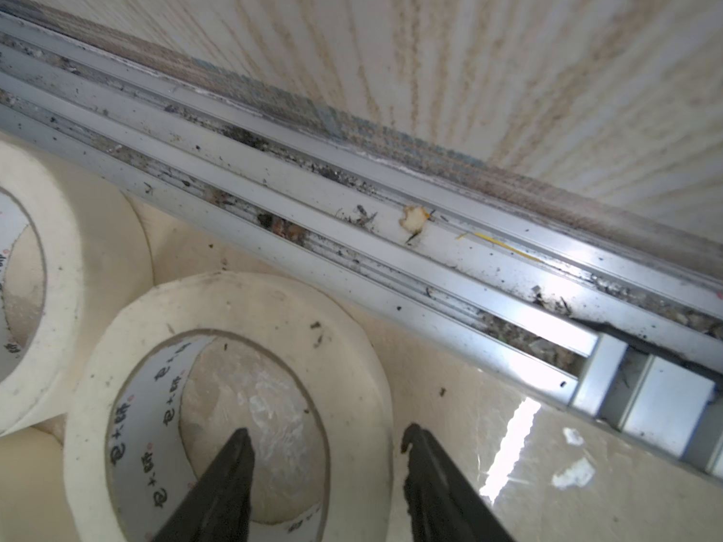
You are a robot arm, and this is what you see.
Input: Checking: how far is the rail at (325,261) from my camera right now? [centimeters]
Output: 15.4 cm
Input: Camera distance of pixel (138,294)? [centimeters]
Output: 13.5 cm
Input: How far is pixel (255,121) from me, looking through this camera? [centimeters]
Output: 19.5 cm
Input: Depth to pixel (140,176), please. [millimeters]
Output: 170 mm
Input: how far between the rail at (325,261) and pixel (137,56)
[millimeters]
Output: 186 mm
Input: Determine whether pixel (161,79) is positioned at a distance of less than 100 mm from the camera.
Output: no
